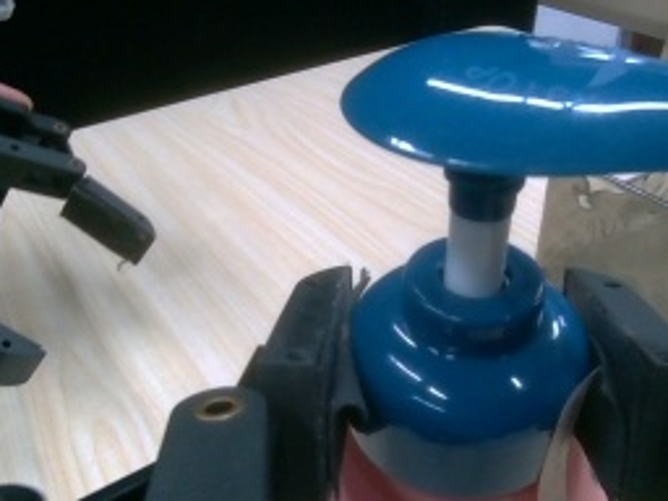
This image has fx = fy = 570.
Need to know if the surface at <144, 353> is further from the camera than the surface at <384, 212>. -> no
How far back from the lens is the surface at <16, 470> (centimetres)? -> 22.4cm
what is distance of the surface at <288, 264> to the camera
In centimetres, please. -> 31.2cm
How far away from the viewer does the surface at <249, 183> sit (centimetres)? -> 38.4cm
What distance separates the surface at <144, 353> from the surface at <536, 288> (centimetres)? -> 23.5cm
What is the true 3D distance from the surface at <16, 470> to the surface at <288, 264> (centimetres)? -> 14.9cm
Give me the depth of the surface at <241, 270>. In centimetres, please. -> 31.2cm
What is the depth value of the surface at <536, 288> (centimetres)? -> 6.4cm
